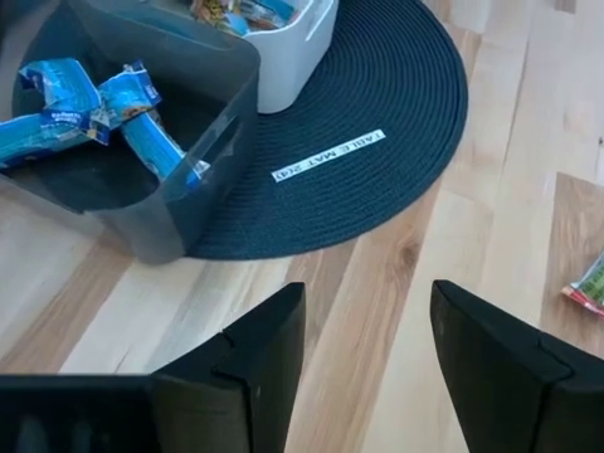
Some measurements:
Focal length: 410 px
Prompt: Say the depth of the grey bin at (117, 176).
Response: 301 millimeters

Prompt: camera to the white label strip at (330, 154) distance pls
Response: 316 millimeters

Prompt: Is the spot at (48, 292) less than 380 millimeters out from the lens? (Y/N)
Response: Y

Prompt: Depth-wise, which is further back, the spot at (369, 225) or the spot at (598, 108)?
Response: the spot at (598, 108)

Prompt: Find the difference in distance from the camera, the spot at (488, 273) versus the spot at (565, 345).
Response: 205 millimeters

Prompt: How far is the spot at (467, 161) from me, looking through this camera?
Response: 317 millimeters

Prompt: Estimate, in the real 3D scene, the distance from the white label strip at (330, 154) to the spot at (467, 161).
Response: 110 millimeters

